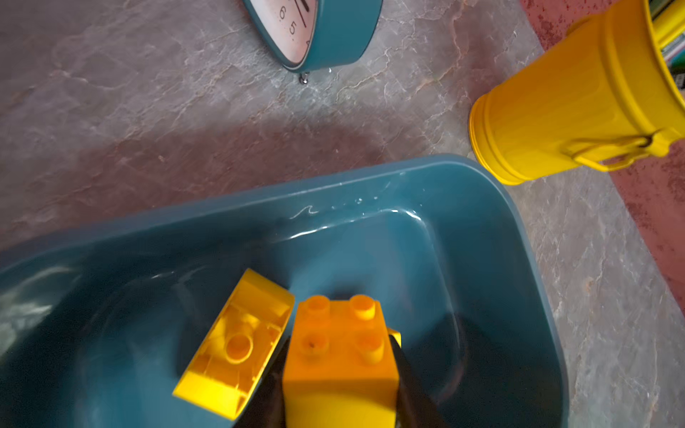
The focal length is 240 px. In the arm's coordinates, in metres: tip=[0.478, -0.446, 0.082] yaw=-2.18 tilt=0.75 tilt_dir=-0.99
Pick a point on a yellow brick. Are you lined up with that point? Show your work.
Yellow brick: pixel (341, 356)
Going straight down, the gripper lands at: (337, 351)
Offset right in the image ≈ -0.008 m
Offset up in the image ≈ 0.006 m, ignoring height (the point only appears below the landing spot because of the viewpoint)
Image right, in the arm's axes = (cos(yaw), sin(yaw)) = (cos(-2.18), sin(-2.18)) = (-0.572, -0.820)
Image up, in the arm's axes = (-sin(yaw), cos(yaw)) = (0.820, -0.572)
Move = offset right * image right + offset up * image up = -0.008 * (-0.572, -0.820) + 0.006 * (0.820, -0.572) = (0.009, 0.003) m
Target = tip + move = (0.478, -0.446) + (0.009, 0.003) = (0.487, -0.443) m
Length of the move = sqrt(0.009^2 + 0.003^2) = 0.009 m
Lined up (within 0.02 m)? 0.009 < 0.02, so yes
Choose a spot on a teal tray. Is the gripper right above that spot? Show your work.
Teal tray: pixel (482, 207)
Going straight down, the gripper lands at: (337, 351)
Offset right in the image ≈ 0.098 m
Offset up in the image ≈ 0.064 m
Image right, in the arm's axes = (cos(yaw), sin(yaw)) = (cos(-2.18), sin(-2.18)) = (-0.572, -0.820)
Image up, in the arm's axes = (-sin(yaw), cos(yaw)) = (0.820, -0.572)
Move = offset right * image right + offset up * image up = 0.098 * (-0.572, -0.820) + 0.064 * (0.820, -0.572) = (-0.004, -0.117) m
Target = tip + move = (0.478, -0.446) + (-0.004, -0.117) = (0.474, -0.563) m
Length of the move = sqrt((-0.004)^2 + (-0.117)^2) = 0.117 m
Lined up (within 0.02 m)? 0.117 >= 0.02, so no
